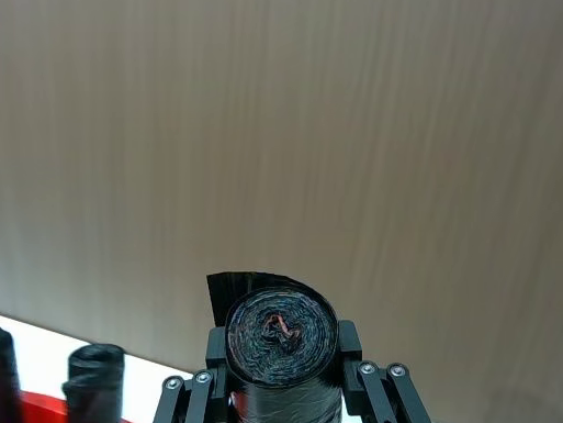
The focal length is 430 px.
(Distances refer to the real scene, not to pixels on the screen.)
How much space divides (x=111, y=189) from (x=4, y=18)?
0.222 m

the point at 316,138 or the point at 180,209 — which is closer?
the point at 316,138

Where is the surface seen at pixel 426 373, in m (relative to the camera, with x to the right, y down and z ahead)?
(0.160, 0.178, 0.480)

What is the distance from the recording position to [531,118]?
0.368 metres

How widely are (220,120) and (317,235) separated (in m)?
0.158

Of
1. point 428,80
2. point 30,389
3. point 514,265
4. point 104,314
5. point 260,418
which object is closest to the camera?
point 260,418

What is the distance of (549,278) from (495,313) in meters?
0.060

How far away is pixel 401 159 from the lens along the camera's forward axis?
409 millimetres

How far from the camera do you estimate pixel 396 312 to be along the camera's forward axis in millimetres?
465

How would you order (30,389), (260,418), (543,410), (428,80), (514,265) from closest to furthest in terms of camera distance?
1. (260,418)
2. (428,80)
3. (514,265)
4. (543,410)
5. (30,389)

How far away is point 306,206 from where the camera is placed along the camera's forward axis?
0.451m

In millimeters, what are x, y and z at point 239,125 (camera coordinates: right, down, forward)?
(-43, -88, 441)

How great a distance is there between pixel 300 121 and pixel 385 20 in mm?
117

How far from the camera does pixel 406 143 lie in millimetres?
403

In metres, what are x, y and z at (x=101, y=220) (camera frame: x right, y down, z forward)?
(-0.222, 0.011, 0.528)

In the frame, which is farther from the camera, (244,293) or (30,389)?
(30,389)

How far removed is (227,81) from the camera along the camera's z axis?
0.429 m

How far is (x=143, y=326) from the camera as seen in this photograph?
569 millimetres

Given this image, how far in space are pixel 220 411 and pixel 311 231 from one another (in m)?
0.328

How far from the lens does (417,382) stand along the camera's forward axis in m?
0.487

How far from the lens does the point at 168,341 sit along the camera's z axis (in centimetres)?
56.7

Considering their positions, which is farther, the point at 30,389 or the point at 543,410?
the point at 30,389

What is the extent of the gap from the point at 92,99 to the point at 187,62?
0.126 metres
